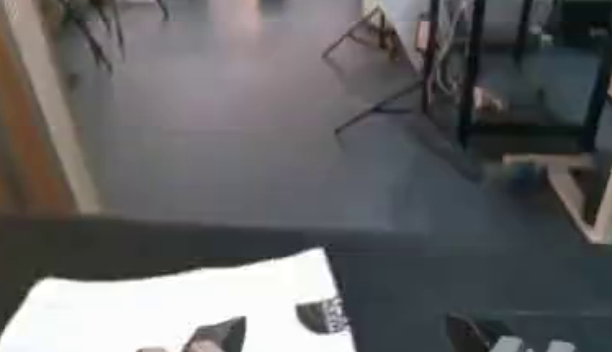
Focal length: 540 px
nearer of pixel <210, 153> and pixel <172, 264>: pixel <172, 264>
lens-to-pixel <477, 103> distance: 2.4 m
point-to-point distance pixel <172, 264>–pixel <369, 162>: 1.8 m
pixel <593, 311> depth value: 0.3 m
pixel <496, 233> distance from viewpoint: 1.6 m
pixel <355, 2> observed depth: 4.4 m
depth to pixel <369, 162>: 2.1 m
